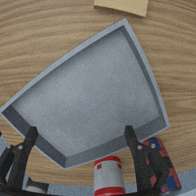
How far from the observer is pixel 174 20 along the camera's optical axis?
6.11 inches

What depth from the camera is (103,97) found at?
0.211 m

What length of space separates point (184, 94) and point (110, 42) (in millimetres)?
175

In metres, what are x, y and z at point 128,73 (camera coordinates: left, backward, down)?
(-0.047, -0.193, -0.037)

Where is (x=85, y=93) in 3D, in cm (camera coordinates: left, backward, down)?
(2.1, -20.6, -0.8)

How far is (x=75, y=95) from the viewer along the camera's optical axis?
0.207 m

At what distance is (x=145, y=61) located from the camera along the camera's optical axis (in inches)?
6.01

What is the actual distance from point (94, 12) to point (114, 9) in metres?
0.031

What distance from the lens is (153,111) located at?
9.06 inches

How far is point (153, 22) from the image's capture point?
15.9 centimetres

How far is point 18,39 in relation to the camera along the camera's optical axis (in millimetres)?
159

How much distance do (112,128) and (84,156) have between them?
3.50 inches

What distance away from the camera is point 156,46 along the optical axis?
177 millimetres

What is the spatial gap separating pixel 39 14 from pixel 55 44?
53mm

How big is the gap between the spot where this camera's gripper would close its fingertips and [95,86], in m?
0.080

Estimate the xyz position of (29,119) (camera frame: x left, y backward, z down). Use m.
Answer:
(0.133, -0.228, 0.043)

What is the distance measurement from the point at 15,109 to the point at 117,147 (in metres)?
0.210

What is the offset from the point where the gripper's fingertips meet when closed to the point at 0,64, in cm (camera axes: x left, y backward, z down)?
(14.6, -2.6, -9.7)

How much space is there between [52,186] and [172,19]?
282.3 cm

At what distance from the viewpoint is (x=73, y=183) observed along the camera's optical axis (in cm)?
36.8
